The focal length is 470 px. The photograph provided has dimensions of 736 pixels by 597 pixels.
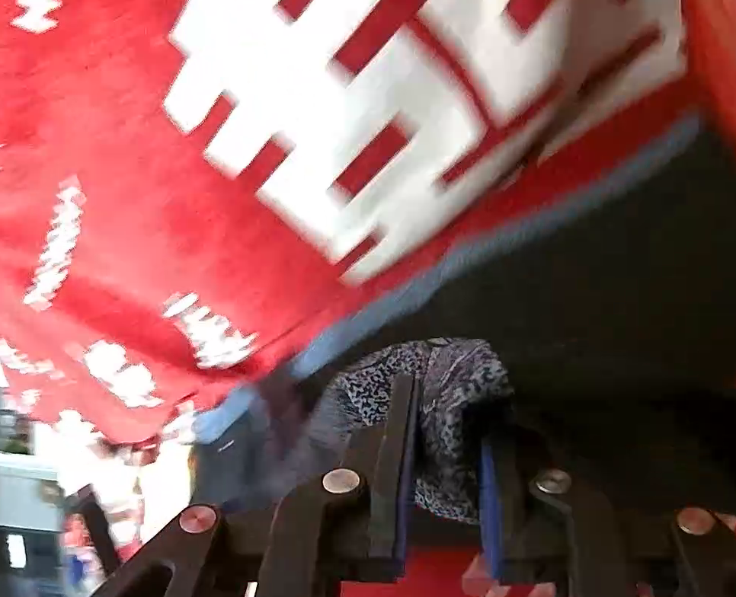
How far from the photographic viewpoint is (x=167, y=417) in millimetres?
899

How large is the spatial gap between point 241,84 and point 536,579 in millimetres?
301

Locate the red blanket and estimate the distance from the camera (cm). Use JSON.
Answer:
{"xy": [166, 181], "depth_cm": 35.8}

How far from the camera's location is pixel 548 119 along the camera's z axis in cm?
25.4

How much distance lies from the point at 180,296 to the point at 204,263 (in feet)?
0.32

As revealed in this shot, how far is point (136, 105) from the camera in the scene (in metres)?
0.30

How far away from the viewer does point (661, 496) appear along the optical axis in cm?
13.9

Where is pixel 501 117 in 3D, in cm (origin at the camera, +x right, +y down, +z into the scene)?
(7.8, -10.8, 25.6)

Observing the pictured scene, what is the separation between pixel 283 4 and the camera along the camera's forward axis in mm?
228

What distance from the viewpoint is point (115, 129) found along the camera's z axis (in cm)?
32.4

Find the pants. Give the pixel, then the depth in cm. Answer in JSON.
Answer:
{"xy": [448, 410], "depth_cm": 10.5}

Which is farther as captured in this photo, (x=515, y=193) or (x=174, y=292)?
(x=174, y=292)

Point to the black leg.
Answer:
[646,280]

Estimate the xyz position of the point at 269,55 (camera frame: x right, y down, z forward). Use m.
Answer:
(-0.066, -0.147, 0.255)

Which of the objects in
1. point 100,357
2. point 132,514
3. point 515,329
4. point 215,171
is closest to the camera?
point 515,329

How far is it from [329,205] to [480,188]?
111 mm

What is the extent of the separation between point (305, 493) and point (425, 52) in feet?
0.78

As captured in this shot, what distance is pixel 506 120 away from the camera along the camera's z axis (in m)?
0.26

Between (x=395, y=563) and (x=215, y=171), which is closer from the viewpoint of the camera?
(x=395, y=563)

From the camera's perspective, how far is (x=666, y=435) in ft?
0.48
